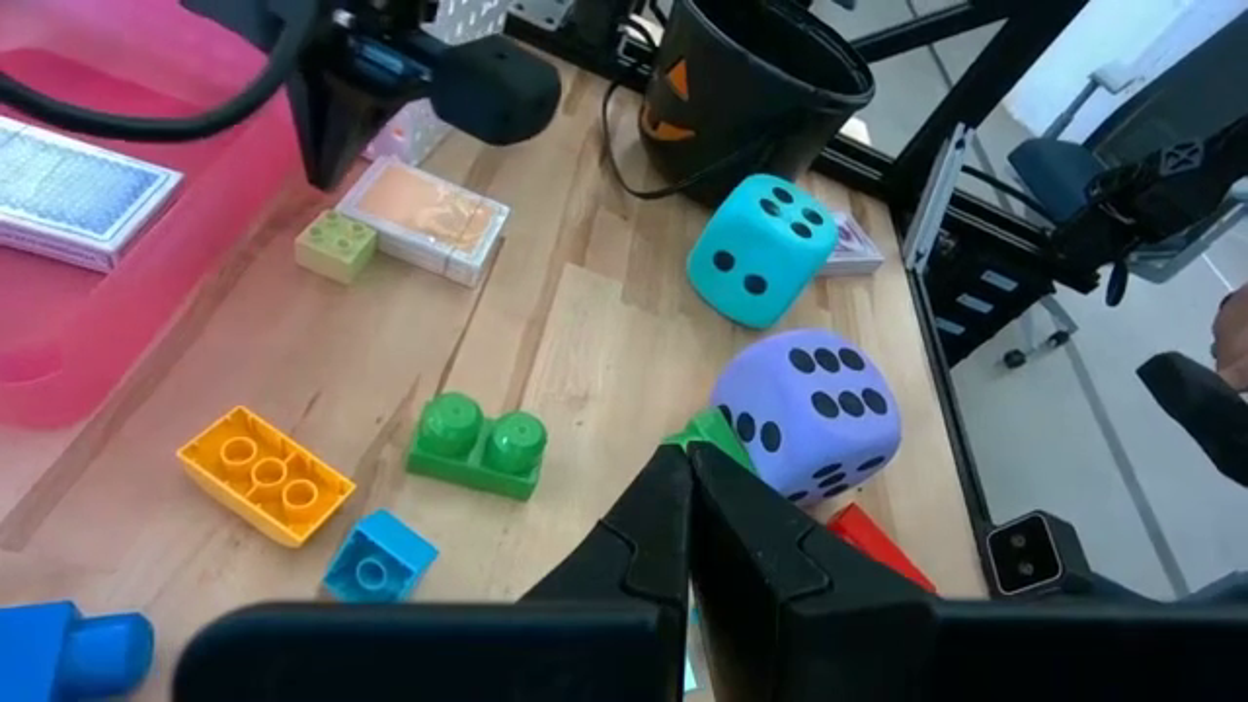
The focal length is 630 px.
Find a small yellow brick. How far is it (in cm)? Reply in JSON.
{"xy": [336, 244], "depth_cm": 35.0}
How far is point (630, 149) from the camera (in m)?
0.561
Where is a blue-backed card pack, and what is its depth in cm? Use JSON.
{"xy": [84, 194], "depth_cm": 31.0}
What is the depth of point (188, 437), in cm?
28.0
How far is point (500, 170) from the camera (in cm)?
47.6
